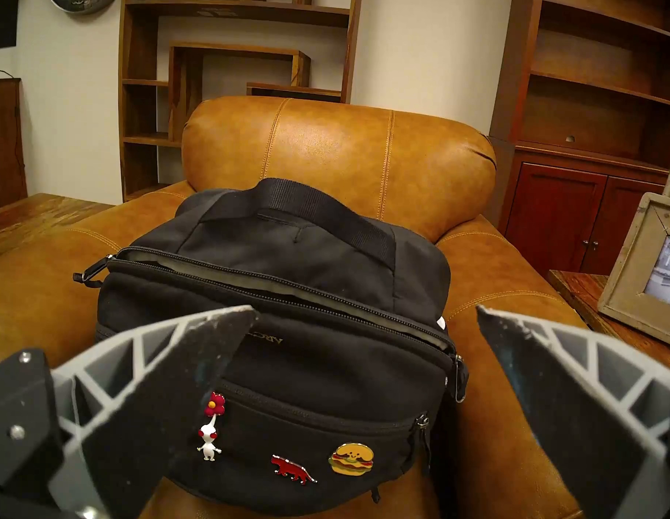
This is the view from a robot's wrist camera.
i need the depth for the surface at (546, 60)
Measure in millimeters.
Estimated at 1516 millimeters.
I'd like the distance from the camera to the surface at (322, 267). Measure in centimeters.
Somewhere near 23.3 centimeters.
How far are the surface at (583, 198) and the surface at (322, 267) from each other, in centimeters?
Around 163.3 centimeters, point to point.
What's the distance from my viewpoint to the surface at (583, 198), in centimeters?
Its depth is about 141.1 centimeters.
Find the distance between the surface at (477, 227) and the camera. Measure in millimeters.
I'd say 869 millimeters.
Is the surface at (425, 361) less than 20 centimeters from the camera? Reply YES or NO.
NO
